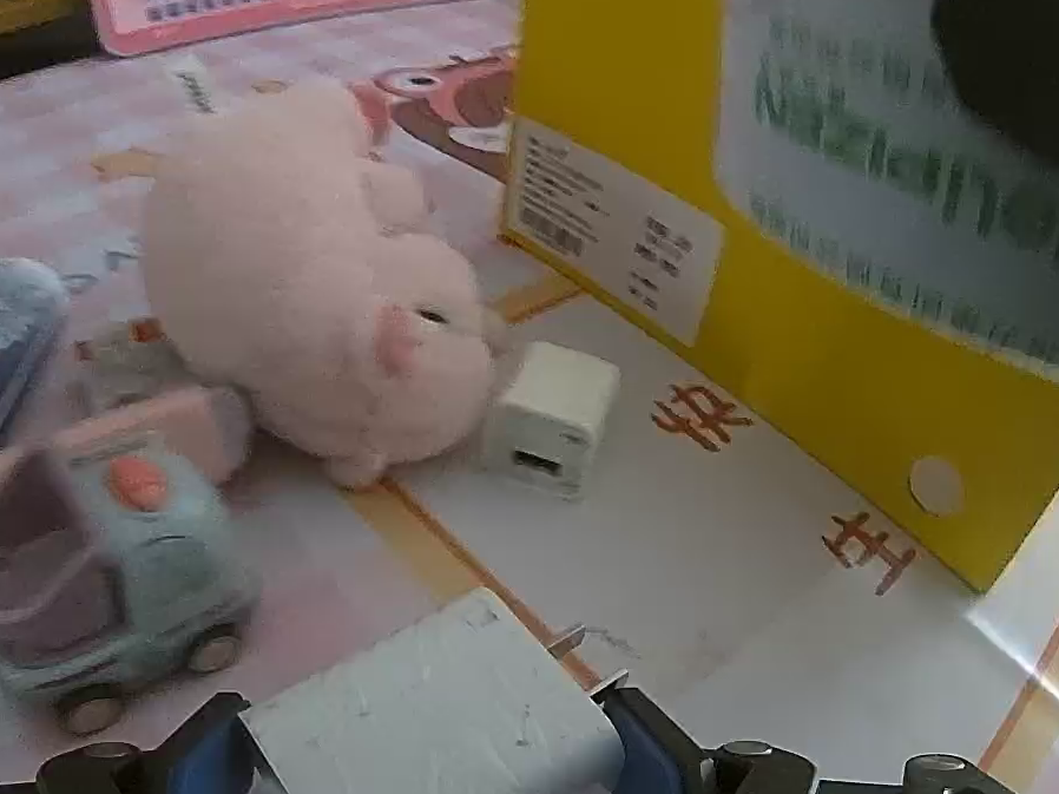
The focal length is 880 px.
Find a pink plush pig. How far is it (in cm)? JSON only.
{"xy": [296, 275], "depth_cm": 19.4}
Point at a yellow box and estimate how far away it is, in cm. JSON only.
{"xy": [617, 72], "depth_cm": 23.6}
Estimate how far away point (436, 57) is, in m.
0.466
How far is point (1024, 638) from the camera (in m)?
0.196
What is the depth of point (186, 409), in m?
0.196
